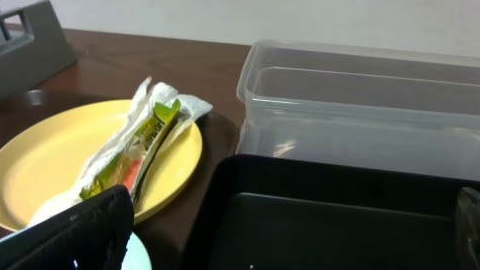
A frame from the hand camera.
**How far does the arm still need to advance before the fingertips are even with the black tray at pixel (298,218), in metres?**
0.145 m

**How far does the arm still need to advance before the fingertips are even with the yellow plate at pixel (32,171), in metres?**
0.175 m

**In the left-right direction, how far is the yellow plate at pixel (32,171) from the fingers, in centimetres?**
Left: 24.4 cm

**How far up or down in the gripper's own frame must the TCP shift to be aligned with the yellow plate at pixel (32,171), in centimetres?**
Down: 12.1 cm

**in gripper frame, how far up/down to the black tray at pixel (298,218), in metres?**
Down: 0.147 m

